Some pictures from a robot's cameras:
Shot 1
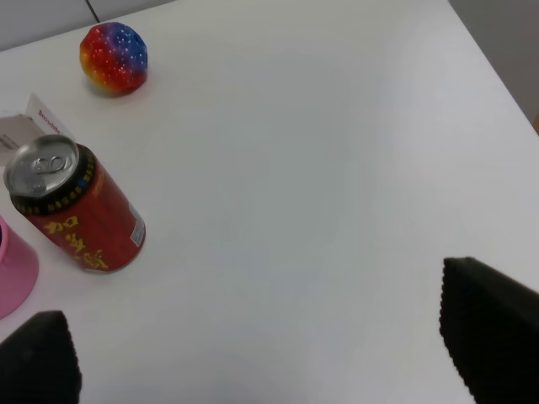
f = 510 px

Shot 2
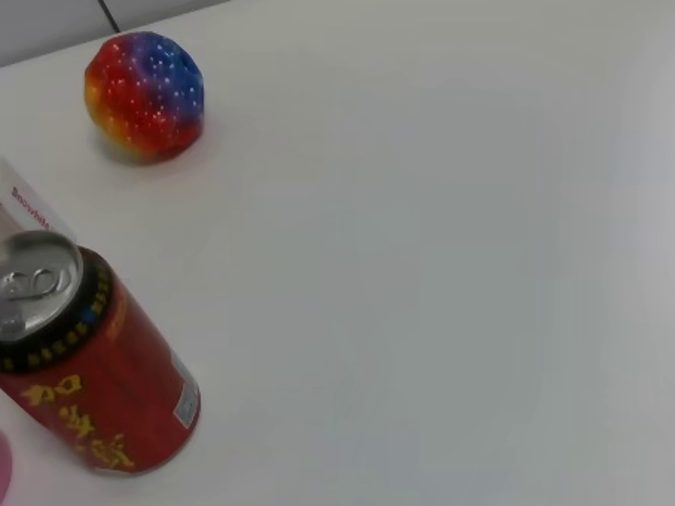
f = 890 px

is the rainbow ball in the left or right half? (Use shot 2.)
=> left
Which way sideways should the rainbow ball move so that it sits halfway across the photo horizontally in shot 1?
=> right
